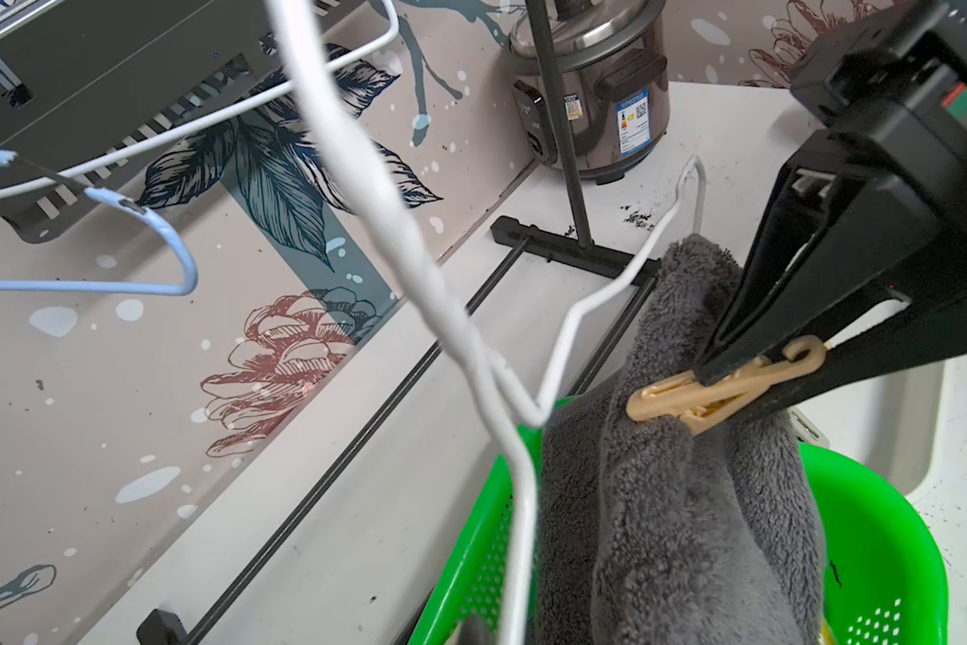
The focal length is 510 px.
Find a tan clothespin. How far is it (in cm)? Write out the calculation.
Pixel: (710, 395)
Endpoints: (636, 421), (826, 358)
Size in the image = sqrt((826 - 636)^2 + (421 - 358)^2) = 200 px
Physical size ≈ 6.9 cm
Depth = focal length * physical size / size in the image = 510 * 6.9 / 200 = 17.6 cm
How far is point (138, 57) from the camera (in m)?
0.33
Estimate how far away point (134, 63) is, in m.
0.33
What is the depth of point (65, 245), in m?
0.48
